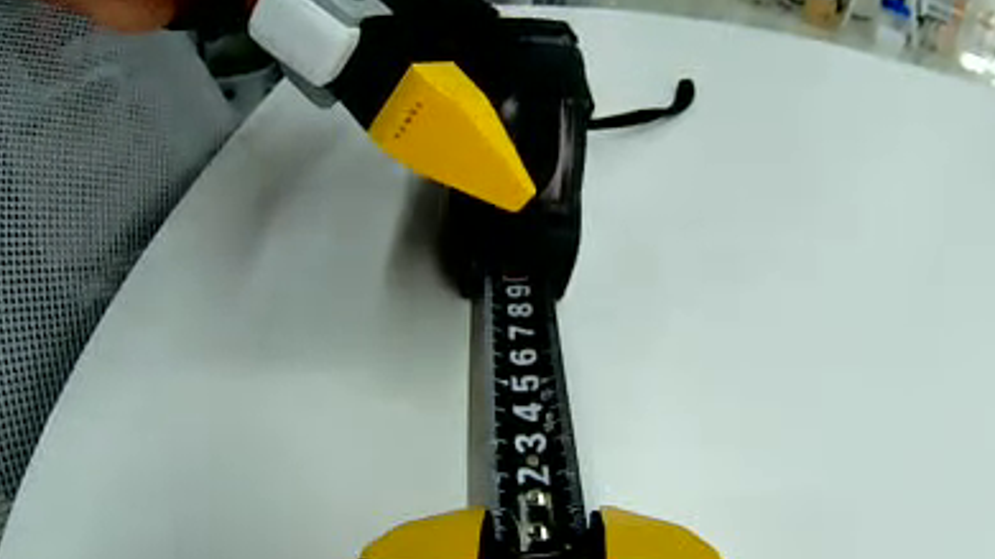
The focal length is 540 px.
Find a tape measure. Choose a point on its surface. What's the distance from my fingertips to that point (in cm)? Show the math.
Where the fingertips would meet: pixel (558, 491), depth ≈ 12.5 cm
Tape measure: pixel (521, 396), depth ≈ 14.2 cm
Ahead = object depth - fingertip depth = 14.2 - 12.5 = 1.7 cm
Right of the fingertips ≈ -0.9 cm
Down from the fingertips ≈ -2.1 cm
Distance = sqrt(ahead^2 + right^2 + down^2) = sqrt(1.7^2 + (-0.9)^2 + (-2.1)^2) = 2.8 cm
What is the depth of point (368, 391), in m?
0.156
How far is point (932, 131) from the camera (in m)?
0.379
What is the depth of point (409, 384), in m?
0.160
